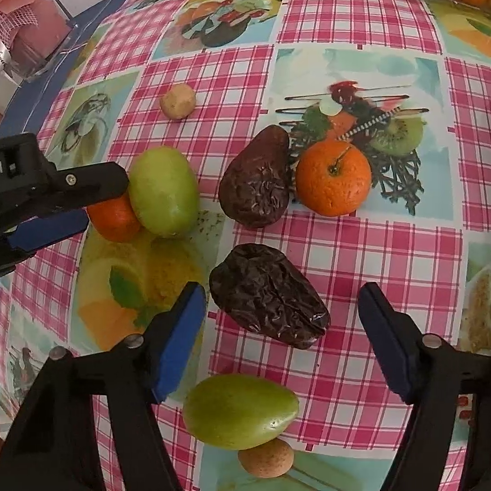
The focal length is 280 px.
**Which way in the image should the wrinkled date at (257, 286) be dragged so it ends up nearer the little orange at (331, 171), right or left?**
right

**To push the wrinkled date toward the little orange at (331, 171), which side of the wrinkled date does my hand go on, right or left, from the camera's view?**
left

